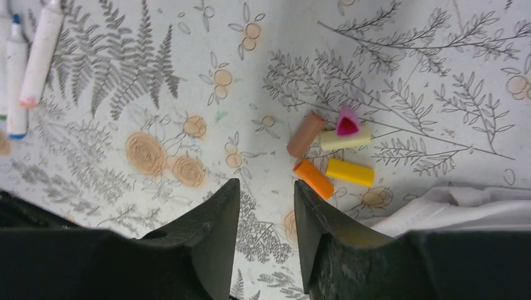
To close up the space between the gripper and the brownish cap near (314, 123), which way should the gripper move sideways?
Right.
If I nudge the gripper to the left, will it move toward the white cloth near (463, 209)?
Nope.
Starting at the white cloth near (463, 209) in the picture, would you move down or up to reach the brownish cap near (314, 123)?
Up.
